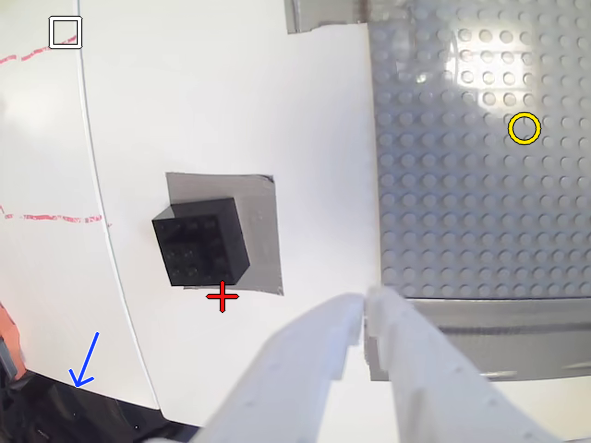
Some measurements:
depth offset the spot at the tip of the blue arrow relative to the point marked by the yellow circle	11 centimeters
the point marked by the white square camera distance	21 centimeters
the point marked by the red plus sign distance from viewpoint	23 centimeters
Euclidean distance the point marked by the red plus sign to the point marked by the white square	16 centimeters
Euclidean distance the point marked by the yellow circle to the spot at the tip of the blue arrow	31 centimeters
